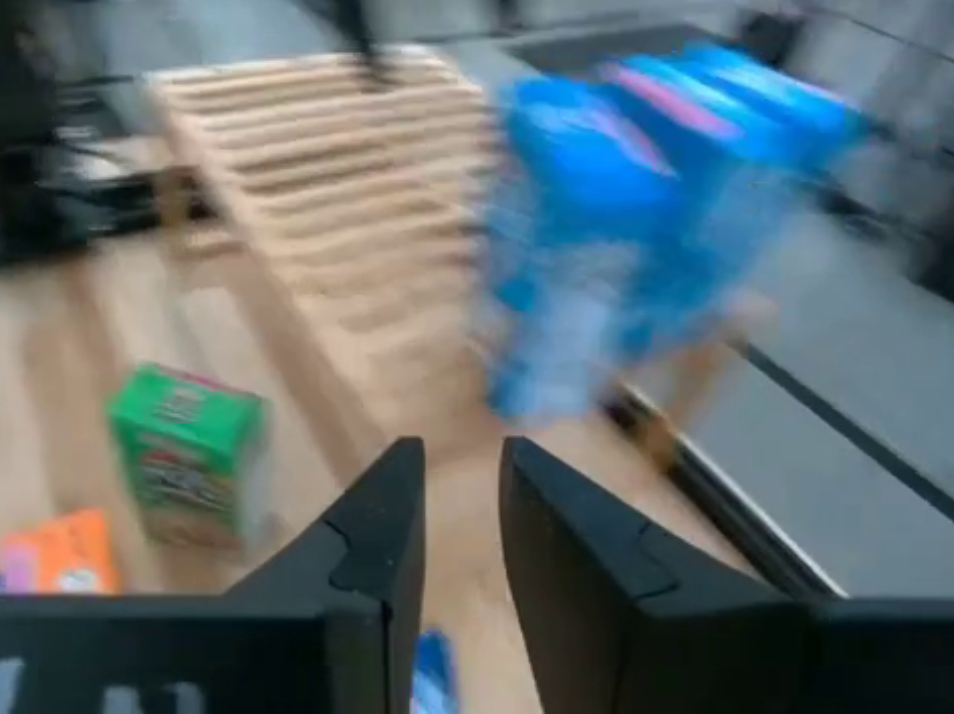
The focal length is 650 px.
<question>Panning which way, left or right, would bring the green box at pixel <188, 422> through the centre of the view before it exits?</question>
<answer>left</answer>
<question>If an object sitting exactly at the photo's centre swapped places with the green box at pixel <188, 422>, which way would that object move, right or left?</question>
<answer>left</answer>
